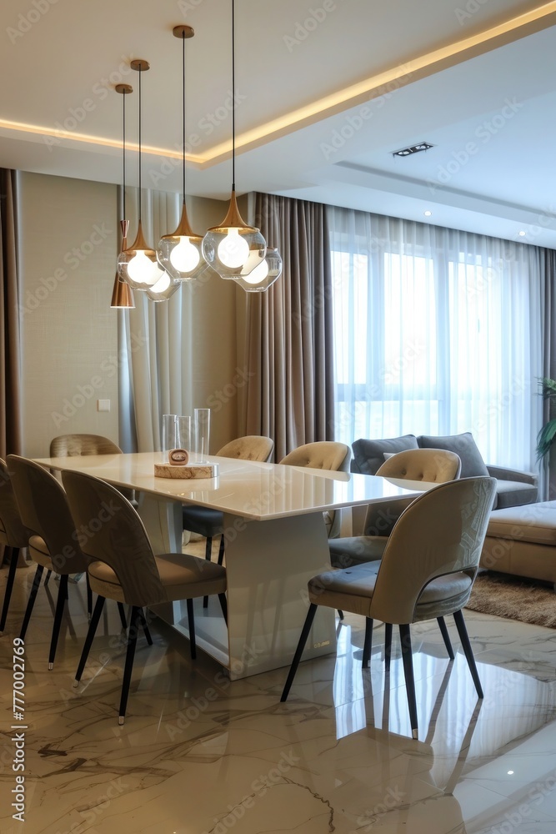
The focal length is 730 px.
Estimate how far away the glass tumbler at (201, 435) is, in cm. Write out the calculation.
Opposite edges: (202, 408), (202, 462)
Real span ~ 23.9 cm
Span in the image = 462 - 408 = 54 px
Distance = focal length * real span / span in the image = 730 * 23.9 / 54 = 323.1 cm
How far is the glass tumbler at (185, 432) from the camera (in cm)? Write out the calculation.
Opposite edges: (186, 415), (188, 452)
Real span ~ 16.4 cm
Span in the image = sqrt((188 - 186)**2 + (452 - 415)**2) = 37 px
Distance = focal length * real span / span in the image = 730 * 16.4 / 37 = 323.6 cm
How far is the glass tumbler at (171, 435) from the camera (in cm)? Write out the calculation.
Opposite edges: (168, 414), (168, 461)
Real span ~ 21.3 cm
Span in the image = 461 - 414 = 47 px
Distance = focal length * real span / span in the image = 730 * 21.3 / 47 = 330.8 cm
